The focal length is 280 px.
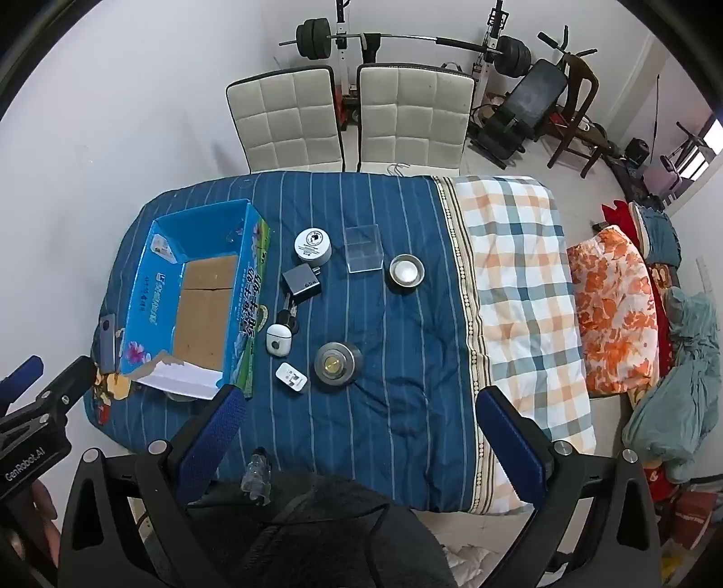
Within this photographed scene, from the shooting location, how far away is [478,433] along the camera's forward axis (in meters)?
0.39

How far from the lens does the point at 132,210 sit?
0.61 m

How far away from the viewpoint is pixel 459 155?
36.42 inches

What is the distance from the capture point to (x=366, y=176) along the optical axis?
1.970 feet

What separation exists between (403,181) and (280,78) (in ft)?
2.06

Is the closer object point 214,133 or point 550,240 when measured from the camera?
point 550,240

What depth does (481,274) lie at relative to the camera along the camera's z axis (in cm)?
49.2

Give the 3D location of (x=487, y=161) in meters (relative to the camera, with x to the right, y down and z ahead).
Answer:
(0.869, -0.973, 1.569)

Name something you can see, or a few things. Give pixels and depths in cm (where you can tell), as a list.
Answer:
- grey charger (300, 282): 48.7 cm
- clear plastic cube (363, 248)
- metal disc (336, 361): 43.2 cm
- open blue cardboard box (156, 280): 46.6 cm
- white round tin (312, 244): 51.4 cm
- clear wrapper (257, 474)

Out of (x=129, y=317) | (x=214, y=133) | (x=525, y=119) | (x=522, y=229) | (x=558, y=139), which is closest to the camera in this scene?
(x=129, y=317)

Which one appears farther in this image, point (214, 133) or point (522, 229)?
point (214, 133)

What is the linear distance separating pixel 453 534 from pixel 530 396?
93.4 cm

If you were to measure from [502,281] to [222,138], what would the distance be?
1325 millimetres

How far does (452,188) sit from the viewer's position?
22.40 inches

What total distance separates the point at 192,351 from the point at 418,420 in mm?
445

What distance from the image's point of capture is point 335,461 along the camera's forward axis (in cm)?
41.2

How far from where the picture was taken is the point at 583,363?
439 mm

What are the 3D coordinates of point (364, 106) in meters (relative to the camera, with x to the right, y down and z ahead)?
(0.016, -0.680, 0.785)
